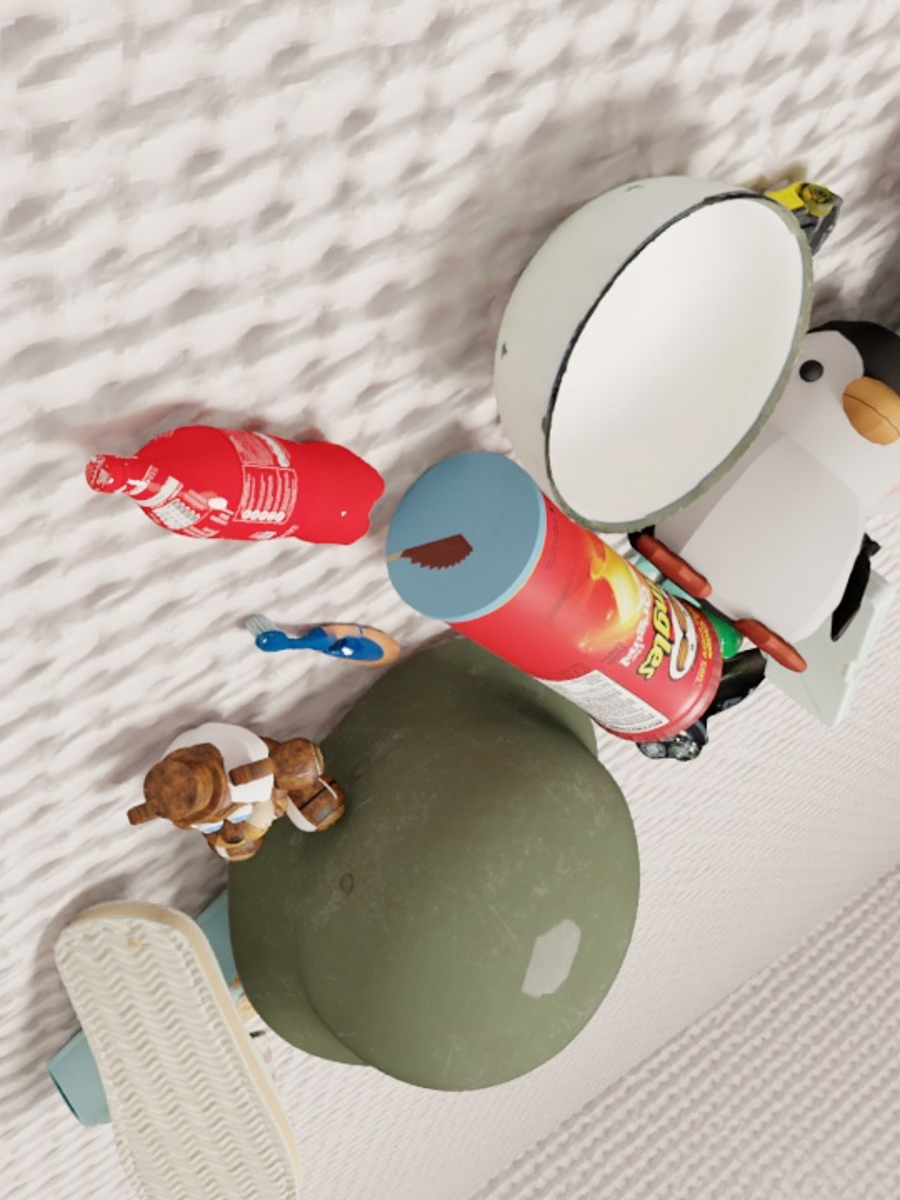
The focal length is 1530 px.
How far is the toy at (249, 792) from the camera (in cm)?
74.4
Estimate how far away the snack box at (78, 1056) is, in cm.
94.4
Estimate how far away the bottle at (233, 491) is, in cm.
57.8
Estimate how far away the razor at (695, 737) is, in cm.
120.0
